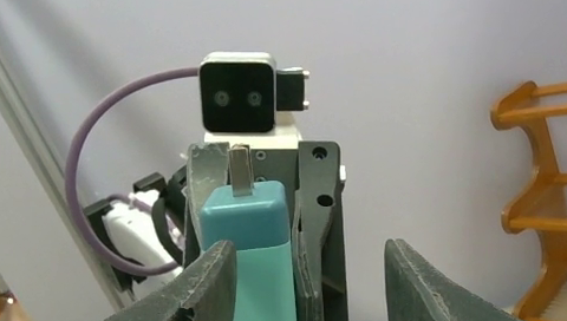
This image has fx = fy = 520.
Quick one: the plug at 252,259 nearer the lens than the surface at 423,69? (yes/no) yes
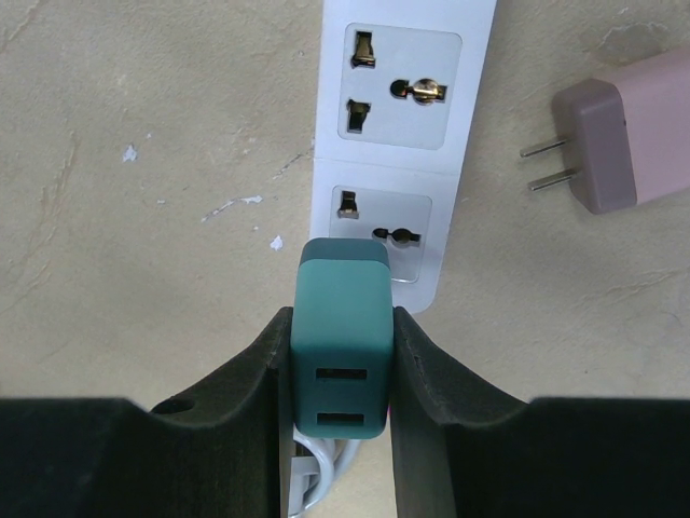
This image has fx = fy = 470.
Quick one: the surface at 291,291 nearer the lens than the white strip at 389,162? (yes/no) no
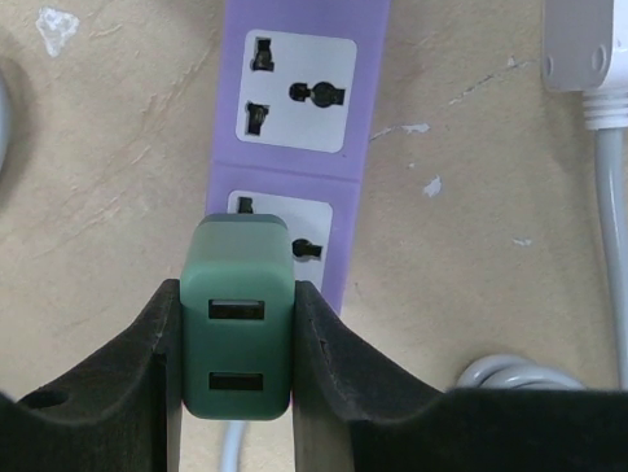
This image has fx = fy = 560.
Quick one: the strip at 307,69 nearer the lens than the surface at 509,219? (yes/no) yes
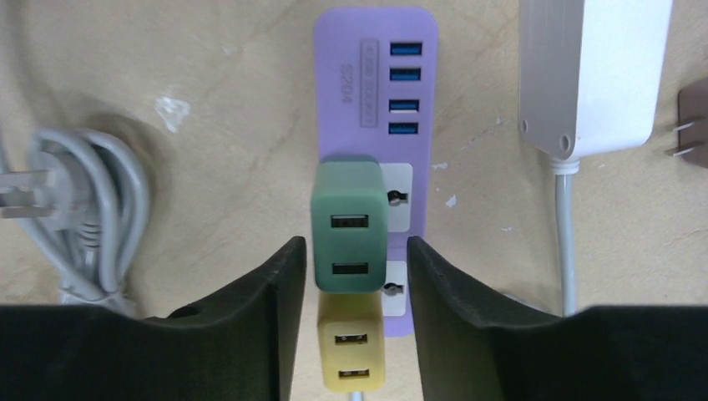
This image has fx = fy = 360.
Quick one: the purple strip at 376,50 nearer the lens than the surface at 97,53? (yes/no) yes
